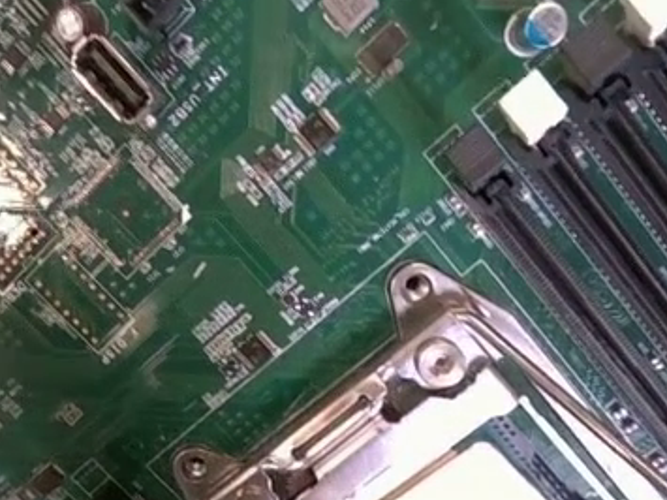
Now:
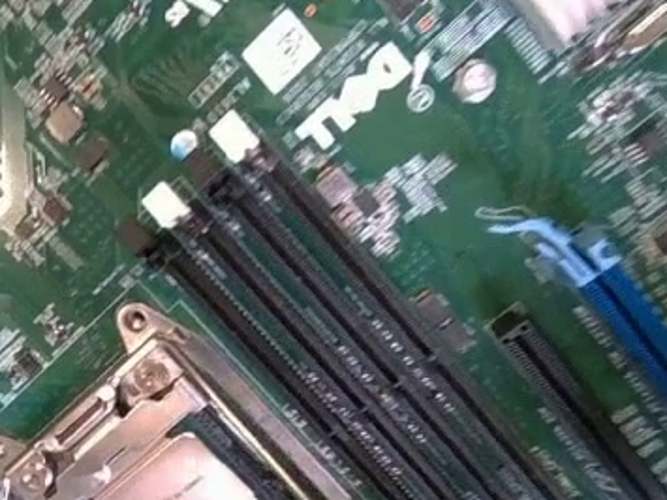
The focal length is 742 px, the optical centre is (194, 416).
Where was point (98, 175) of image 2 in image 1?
[387, 80]
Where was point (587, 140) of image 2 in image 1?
out of view
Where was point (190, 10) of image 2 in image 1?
out of view
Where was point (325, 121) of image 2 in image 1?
out of view
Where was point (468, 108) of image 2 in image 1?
out of view
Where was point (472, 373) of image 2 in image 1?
out of view
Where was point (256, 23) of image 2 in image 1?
out of view
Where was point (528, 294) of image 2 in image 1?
out of view
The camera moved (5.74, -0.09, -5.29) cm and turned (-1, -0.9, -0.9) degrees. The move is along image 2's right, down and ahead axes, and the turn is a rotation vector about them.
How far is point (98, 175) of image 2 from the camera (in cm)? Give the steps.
Same point in image 1: (387, 80)
Lens distortion: small
Without the rotation = (387, 80) rotated by (1, 0.9, 0.9) degrees = (407, 66)
Disparity in x = 407 − 98 = 309 px
Pixels from centre = 407 − 194 = 213 px
Depth = (focal length × move right − pixels from centre × move ahead) / disparity = (742 × 5.74 − 213 × (-5.29)) / 309 = (4259.08 − (-1126.77)) / 309 = 5385.85 / 309 = 17.4 cm
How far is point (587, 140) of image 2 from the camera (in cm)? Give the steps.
Same point in image 1: out of view, so can't triangulate
Depth by eye ≈ 15.7 cm
